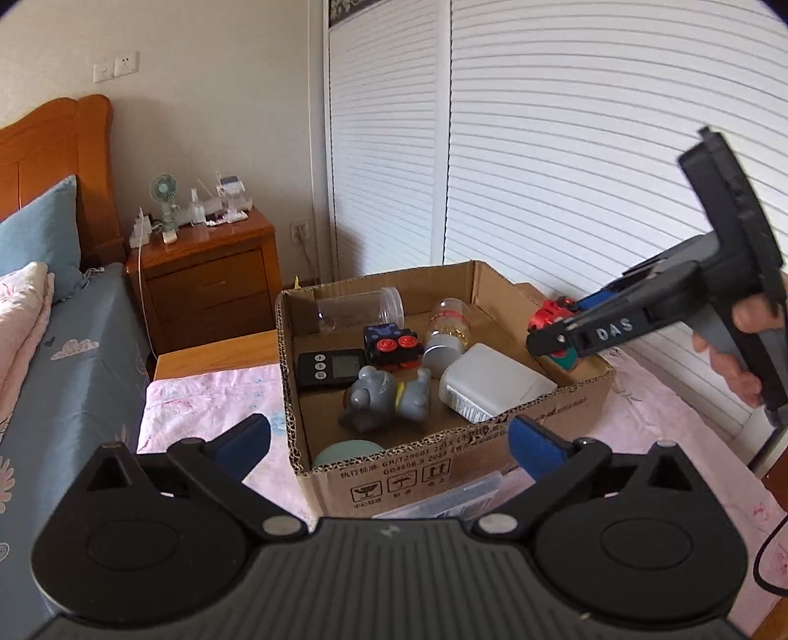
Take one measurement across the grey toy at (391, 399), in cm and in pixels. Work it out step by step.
Physical size ≈ 6.5 cm
Edge pixels: (345, 397), (429, 402)
Size in pixels = √((429 - 345)² + (402 - 397)²) = 84 px
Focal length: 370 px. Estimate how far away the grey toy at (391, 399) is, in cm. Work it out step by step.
Depth = focal length · physical size / size in pixels = 370 · 6.5 / 84 = 28.6 cm
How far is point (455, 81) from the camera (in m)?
0.634
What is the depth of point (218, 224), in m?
1.073
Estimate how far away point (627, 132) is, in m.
0.393
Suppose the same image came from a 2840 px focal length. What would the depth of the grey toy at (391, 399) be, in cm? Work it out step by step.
Depth = focal length · physical size / size in pixels = 2840 · 6.5 / 84 = 219.8 cm
